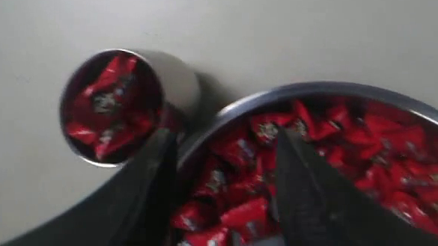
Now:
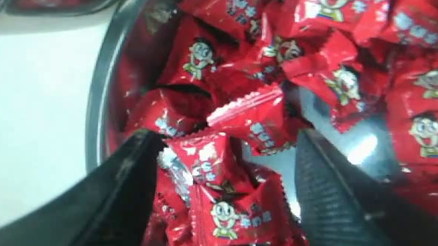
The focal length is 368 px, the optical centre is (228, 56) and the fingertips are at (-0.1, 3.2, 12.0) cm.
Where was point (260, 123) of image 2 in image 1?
[252, 221]
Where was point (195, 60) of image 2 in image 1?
[214, 181]
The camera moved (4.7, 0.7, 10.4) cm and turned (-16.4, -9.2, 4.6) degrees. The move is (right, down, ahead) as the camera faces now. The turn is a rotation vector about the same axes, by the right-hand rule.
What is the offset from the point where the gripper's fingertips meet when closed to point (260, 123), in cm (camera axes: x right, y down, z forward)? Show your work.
In image 1: (252, 221)
Lens distortion: small
Corrected for the turn = (252, 221) rotated by (16.4, 9.2, -4.6) degrees = (317, 104)
Disparity in x = 317 − 260 = 57 px
Pixels from centre = 317 − 228 = 89 px
Depth = (focal length × move right − pixels from centre × move ahead) / disparity = (368 × 4.7 − 89 × 10.4) / 57 = (1729.6 − 925.6) / 57 = 804 / 57 = 14.1 cm
Right of the camera = (x − centre x) × depth / focal length = (260 − 228) × 14.1 / 368 = 1.2 cm
Down from the camera = (y − centre y) × depth / focal length = (123 − 56) × 14.1 / 368 = 2.6 cm
Offset = (right, down, depth) − fingertips = (1.2, 2.6, 14.1) − (-0.1, 3.2, 12.0) = (1.3, -0.6, 2.1) cm
Between the fingers? no
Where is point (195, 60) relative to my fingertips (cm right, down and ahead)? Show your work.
In image 1: (214, 181)
Lens distortion: small
Corrected for the turn = (214, 181) rotated by (16.4, 9.2, -4.6) degrees = (278, 70)
Disparity in x = 278 − 195 = 83 px
Pixels from centre = 278 − 228 = 50 px
Depth = (focal length × move right − pixels from centre × move ahead) / disparity = (368 × 4.7 − 50 × 10.4) / 83 = (1729.6 − 520) / 83 = 1209.6 / 83 = 14.6 cm
Right of the camera = (x − centre x) × depth / focal length = (195 − 228) × 14.6 / 368 = -1.3 cm
Down from the camera = (y − centre y) × depth / focal length = (60 − 56) × 14.6 / 368 = 0.2 cm
Offset = (right, down, depth) − fingertips = (-1.3, 0.2, 14.6) − (-0.1, 3.2, 12.0) = (-1.2, -3.0, 2.6) cm
Between the fingers? no
